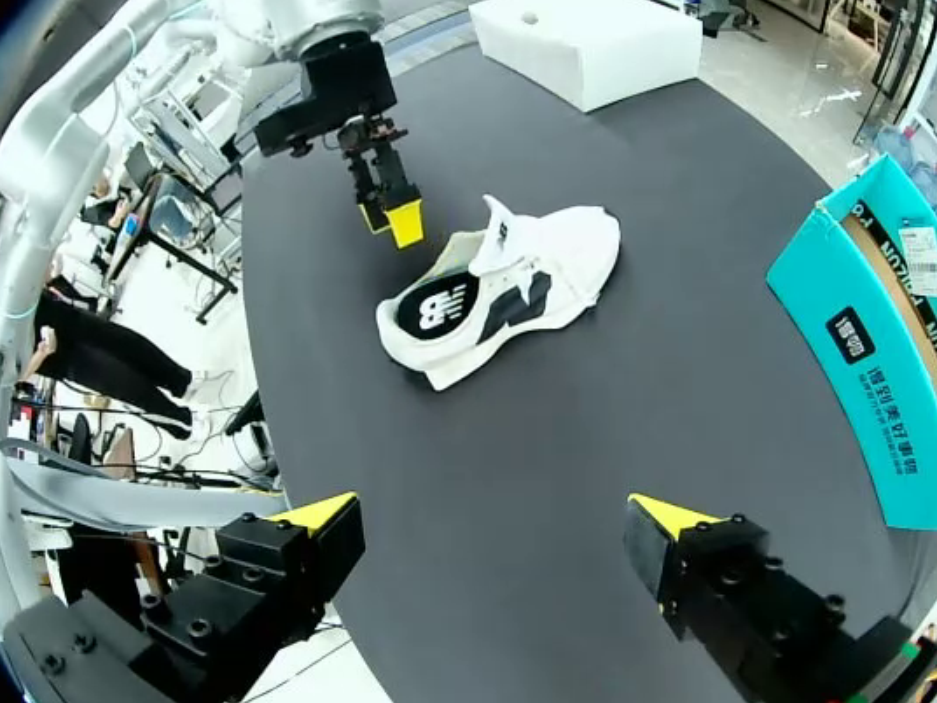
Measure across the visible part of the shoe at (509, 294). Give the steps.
Real span ≈ 14.1 cm
Edge pixels: (451, 237), (546, 330)
Span in pixels = √((546 - 451)² + (330 - 237)²) = 133 px
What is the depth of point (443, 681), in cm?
31.8
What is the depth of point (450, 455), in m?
0.395
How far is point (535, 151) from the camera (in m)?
0.492
